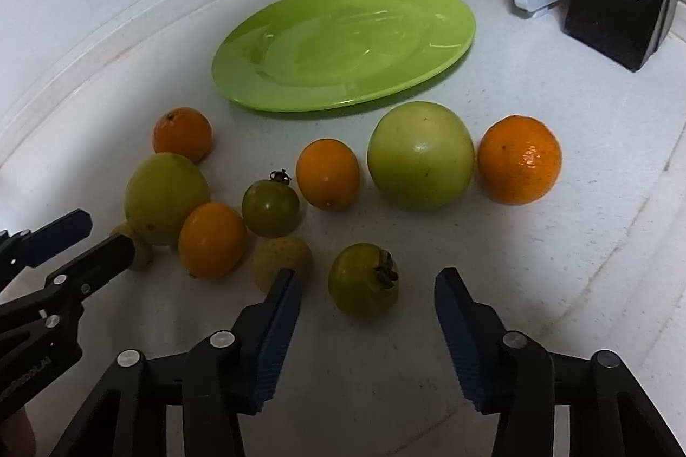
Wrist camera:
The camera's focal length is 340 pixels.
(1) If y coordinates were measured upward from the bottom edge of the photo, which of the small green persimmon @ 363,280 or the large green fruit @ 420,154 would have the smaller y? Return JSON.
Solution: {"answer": "the small green persimmon"}
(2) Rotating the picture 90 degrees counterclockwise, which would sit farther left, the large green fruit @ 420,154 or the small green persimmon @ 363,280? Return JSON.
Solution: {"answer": "the large green fruit"}
